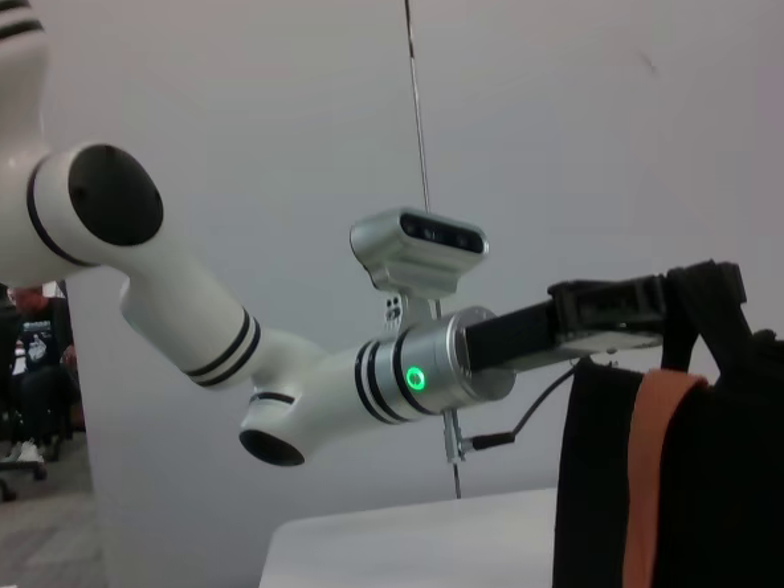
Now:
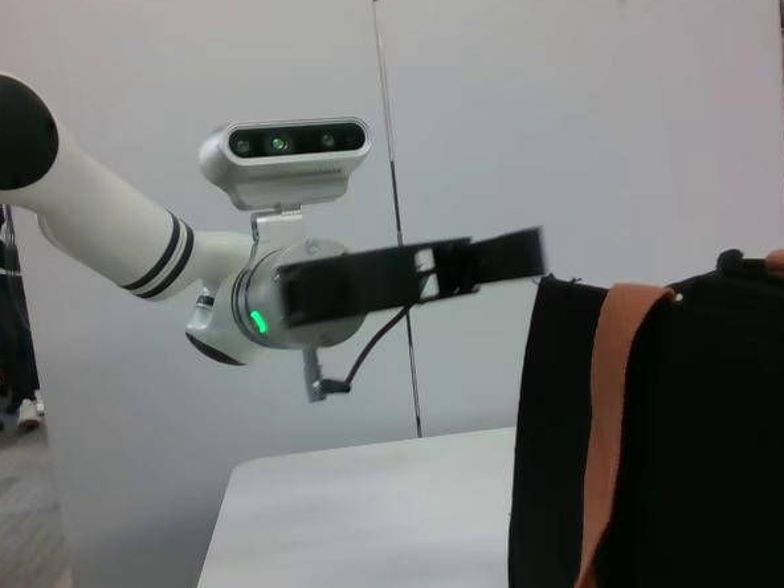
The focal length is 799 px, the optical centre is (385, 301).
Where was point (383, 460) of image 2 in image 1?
[422, 522]
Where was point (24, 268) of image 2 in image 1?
[77, 332]
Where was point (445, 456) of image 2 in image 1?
[484, 519]
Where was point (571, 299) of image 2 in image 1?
[607, 384]
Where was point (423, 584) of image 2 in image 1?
out of view
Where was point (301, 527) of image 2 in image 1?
out of view
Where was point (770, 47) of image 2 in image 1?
out of view
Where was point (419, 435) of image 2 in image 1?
[457, 495]
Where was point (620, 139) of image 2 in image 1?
[654, 204]
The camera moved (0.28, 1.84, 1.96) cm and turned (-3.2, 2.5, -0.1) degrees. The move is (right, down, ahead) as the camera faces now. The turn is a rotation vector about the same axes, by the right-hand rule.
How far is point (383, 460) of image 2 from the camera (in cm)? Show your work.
Match in image 1: (422, 522)
Lens distortion: small
Without the rotation = (422, 522) rotated by (3.2, -2.5, 0.1) degrees = (386, 474)
Shift in y = 474 - 460 = 14 px
Pixels from centre = 474 - 301 = 173 px
Depth = (focal length * move down - pixels from centre * move ahead) / shift = (799 * 1.84 - 173 * 1.96) / 14 = (1470.16 - 339.08) / 14 = 1131.08 / 14 = 80.8 cm
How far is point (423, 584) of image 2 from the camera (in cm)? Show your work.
Match in image 1: out of view, so can't triangulate
Depth ≈ 54.5 cm
